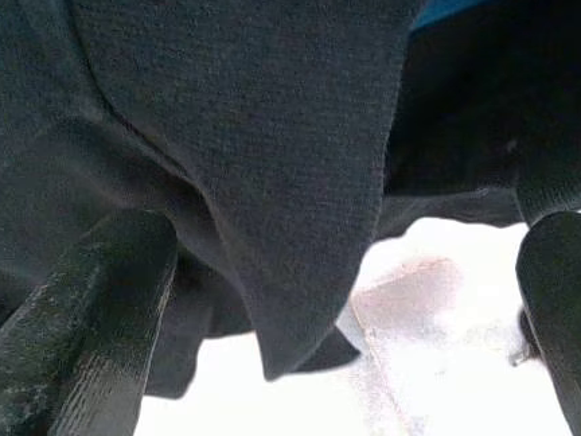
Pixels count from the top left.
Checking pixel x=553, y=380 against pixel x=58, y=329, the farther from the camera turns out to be pixel x=553, y=380.
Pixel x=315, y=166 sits 9 cm from the camera.
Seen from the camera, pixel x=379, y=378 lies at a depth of 66 cm.
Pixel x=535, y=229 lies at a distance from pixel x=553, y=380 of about 3 cm.
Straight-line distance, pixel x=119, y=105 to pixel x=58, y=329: 4 cm.
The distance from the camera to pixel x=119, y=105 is 9 cm.
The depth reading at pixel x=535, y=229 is 10 cm.
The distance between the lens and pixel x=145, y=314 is 8 cm.
